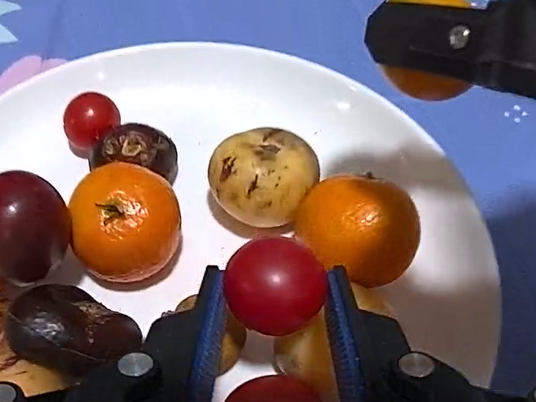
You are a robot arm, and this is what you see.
A tight bounding box around the orange near 127,220 must grow to also include the small red tomato near 273,280. Which side edge has to be pushed outward, the left or right one? right
Using pixel coordinates with the origin at the top-left corner, does the small red tomato near 273,280 have a smaller x value than the orange near 127,220? no
